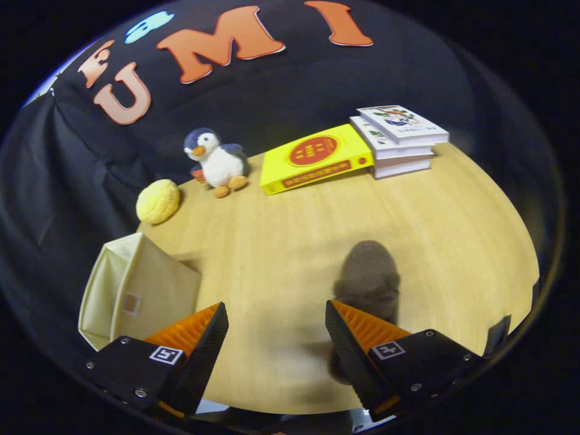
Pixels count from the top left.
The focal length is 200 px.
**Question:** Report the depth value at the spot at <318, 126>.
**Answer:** ~25.6in

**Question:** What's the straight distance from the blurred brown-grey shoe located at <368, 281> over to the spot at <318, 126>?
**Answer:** ~25.2in

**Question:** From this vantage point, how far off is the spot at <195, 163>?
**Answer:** ~31.4in

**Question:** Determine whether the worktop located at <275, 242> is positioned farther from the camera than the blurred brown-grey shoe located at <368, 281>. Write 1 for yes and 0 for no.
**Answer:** 1

